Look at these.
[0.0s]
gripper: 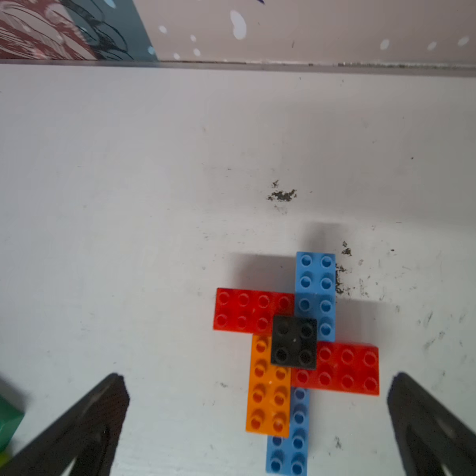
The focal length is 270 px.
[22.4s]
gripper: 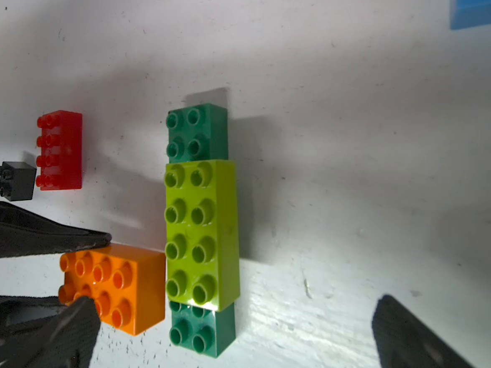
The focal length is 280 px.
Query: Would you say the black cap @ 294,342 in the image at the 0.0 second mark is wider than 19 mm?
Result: Yes.
